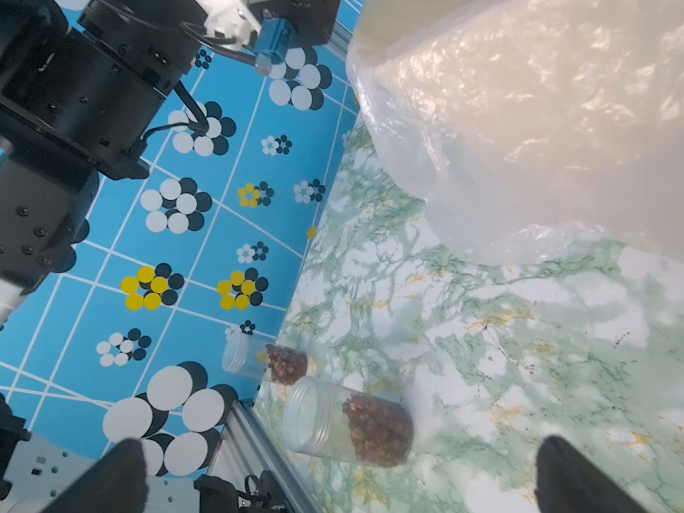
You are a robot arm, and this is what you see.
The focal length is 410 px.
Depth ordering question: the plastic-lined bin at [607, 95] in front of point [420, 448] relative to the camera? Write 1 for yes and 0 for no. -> 1
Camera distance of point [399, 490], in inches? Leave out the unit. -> 16.4
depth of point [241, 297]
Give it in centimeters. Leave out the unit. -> 79.1
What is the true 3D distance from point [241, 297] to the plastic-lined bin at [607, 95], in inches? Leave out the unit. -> 29.2
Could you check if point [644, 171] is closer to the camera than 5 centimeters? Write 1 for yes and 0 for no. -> 0
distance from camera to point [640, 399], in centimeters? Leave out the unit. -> 28.8
